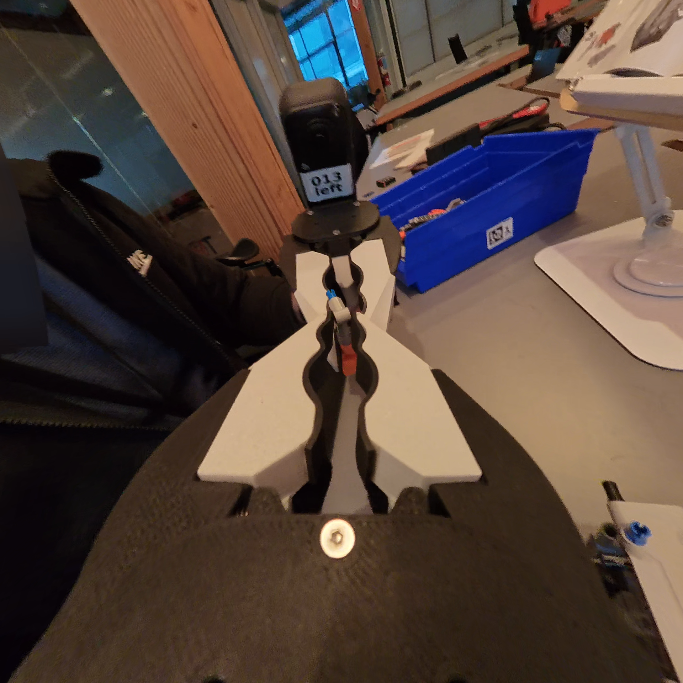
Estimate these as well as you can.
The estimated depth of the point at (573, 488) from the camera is 20.0 cm.
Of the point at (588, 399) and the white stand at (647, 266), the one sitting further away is the white stand at (647, 266).
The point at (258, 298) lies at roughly 42.9 cm from the camera.
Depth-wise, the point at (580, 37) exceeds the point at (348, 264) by 295.0 cm.
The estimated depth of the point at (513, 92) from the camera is 105.2 cm.
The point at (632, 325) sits 26.4 cm from the camera.
